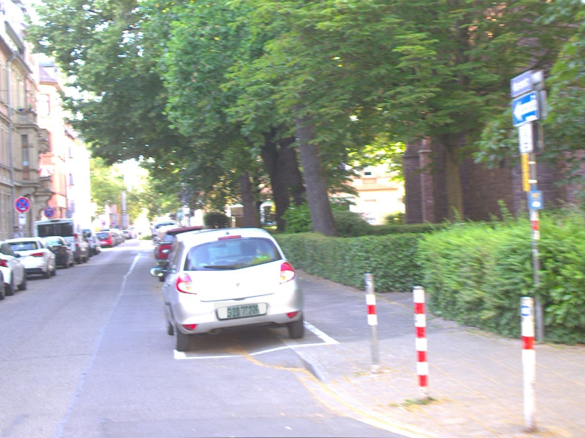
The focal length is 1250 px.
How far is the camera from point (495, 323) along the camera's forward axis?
1550cm

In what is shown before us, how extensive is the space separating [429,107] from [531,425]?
1347 centimetres

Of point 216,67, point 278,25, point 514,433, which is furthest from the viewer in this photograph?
point 216,67

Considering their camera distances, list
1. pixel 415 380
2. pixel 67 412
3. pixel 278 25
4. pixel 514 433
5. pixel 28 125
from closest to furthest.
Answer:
pixel 514 433
pixel 67 412
pixel 415 380
pixel 278 25
pixel 28 125

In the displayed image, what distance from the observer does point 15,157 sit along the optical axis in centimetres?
6937

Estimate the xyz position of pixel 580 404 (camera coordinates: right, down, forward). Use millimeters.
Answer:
(2301, 1476, 10059)

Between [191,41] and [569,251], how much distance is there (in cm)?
1714

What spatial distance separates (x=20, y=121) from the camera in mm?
71477

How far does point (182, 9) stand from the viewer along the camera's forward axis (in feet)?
111

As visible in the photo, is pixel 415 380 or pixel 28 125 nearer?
pixel 415 380

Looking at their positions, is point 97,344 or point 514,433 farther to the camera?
point 97,344

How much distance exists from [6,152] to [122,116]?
21225 millimetres

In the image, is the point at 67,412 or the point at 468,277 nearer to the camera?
the point at 67,412

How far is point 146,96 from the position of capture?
149ft

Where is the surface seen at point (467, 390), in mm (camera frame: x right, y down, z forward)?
(1547, 1510, 11095)

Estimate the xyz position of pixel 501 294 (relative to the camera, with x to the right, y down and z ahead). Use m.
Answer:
(2.45, 0.87, 14.73)

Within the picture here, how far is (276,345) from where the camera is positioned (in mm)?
15989

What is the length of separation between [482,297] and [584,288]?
2586 mm

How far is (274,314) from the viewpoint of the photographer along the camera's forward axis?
15587 millimetres

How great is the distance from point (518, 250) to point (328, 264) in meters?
16.7

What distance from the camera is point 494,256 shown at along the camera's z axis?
1510 centimetres

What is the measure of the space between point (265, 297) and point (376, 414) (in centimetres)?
539

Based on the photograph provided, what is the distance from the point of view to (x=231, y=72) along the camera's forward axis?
30165 mm
